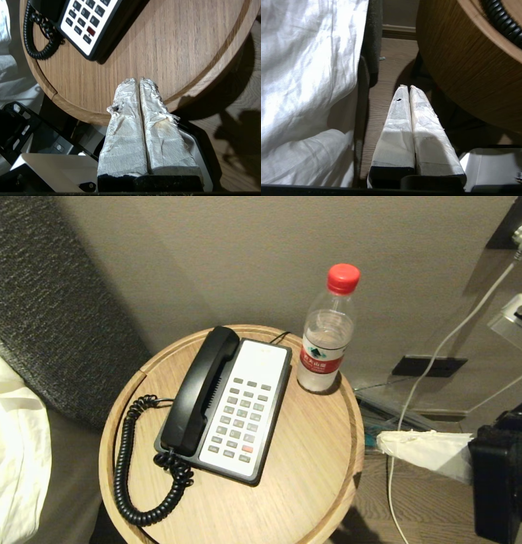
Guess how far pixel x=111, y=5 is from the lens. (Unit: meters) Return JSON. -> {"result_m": 0.235}
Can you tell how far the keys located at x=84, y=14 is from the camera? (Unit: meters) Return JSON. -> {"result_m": 0.258}
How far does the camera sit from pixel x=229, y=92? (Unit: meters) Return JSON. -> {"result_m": 0.761}
